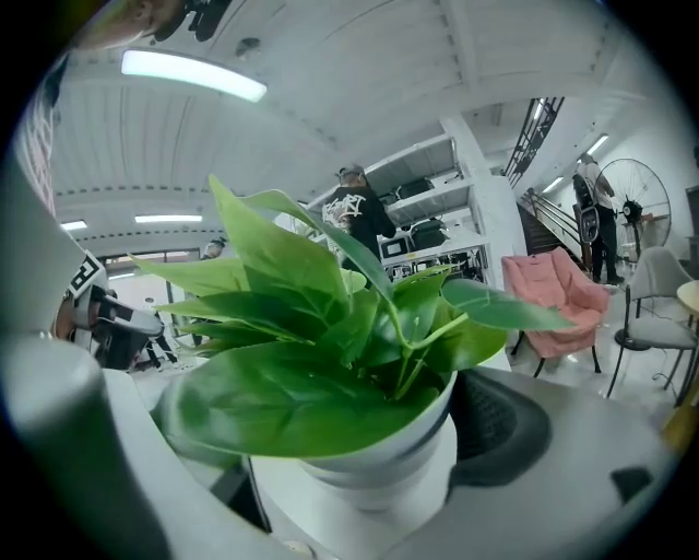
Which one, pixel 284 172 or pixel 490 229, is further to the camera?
pixel 284 172

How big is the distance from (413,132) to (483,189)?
150.8 cm

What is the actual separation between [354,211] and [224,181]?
106.25 inches

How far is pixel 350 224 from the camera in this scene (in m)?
0.905

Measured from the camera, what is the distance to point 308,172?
2.493 metres

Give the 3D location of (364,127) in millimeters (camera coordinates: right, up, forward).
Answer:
(131, 2055, 1730)

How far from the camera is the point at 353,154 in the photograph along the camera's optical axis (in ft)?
7.399

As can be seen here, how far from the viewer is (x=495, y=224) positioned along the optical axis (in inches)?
45.03

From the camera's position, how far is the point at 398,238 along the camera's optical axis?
142.0cm

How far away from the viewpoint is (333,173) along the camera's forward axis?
2643 mm

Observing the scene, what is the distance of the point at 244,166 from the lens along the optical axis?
75.60 inches

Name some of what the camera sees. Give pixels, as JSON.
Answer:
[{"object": "white pot", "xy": [377, 475]}]

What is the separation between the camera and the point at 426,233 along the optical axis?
124.5cm

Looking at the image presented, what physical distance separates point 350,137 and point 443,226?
1.917 m

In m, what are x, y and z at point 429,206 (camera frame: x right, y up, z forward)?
(0.673, 0.670, 1.325)

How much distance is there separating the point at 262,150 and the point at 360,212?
2098 millimetres

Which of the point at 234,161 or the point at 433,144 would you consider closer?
the point at 433,144

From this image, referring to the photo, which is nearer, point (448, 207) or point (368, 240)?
point (368, 240)
